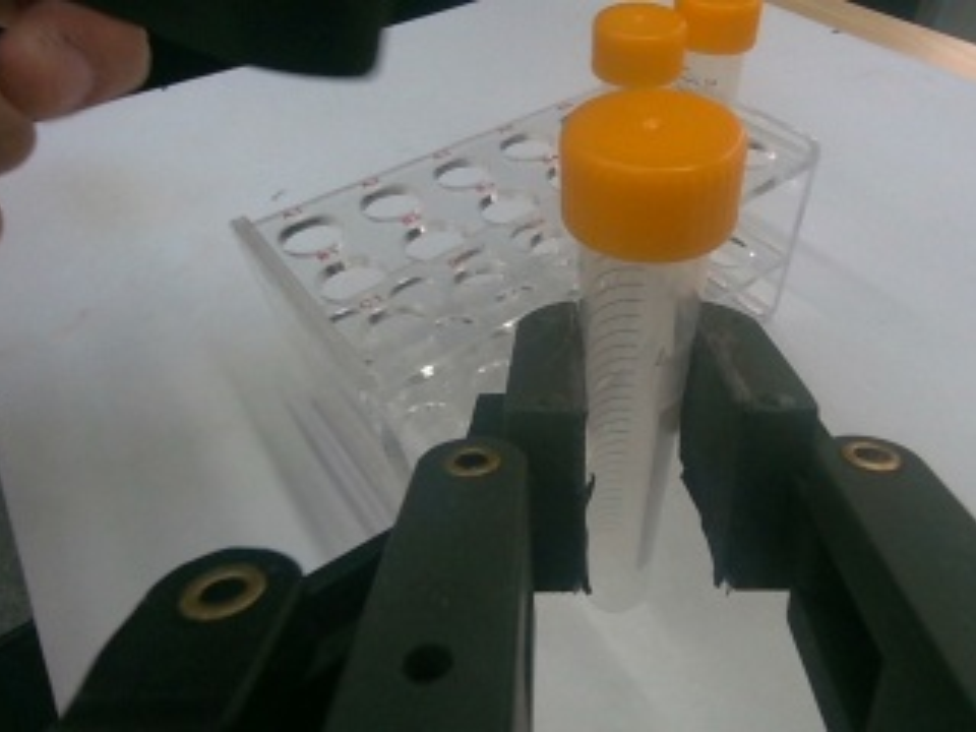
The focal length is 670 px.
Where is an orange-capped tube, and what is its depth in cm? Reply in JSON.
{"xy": [651, 68], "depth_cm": 14.2}
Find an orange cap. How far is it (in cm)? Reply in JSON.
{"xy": [654, 141], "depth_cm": 6.2}
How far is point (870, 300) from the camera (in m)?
0.262
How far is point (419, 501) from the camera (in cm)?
6.4
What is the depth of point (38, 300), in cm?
26.7
